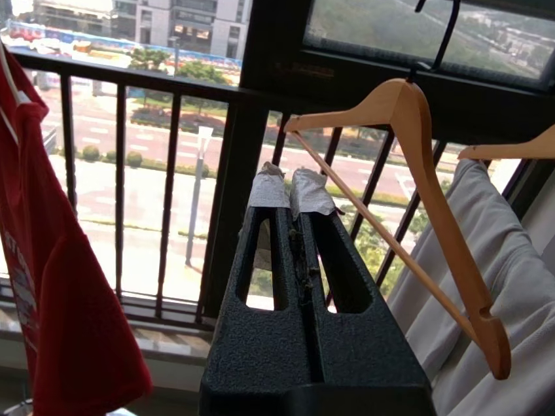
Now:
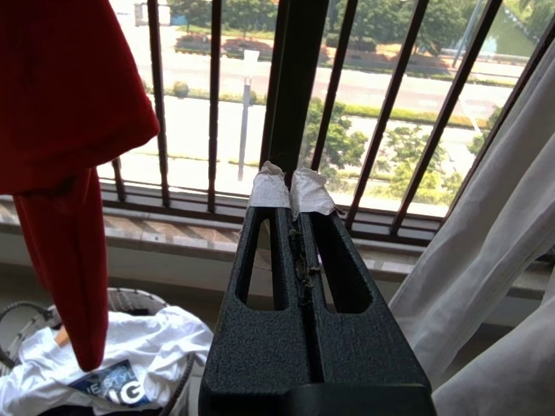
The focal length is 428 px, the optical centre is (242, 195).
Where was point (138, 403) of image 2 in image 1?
out of view
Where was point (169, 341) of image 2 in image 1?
out of view
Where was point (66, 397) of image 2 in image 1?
out of view
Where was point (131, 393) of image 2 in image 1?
out of view
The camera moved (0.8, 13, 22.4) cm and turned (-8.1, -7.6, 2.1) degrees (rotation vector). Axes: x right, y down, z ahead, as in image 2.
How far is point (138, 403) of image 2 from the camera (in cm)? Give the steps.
In image 1: out of view, so can't triangulate
Depth ≈ 69.5 cm
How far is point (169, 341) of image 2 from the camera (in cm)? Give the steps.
In image 1: out of view, so can't triangulate
Depth ≈ 76.3 cm
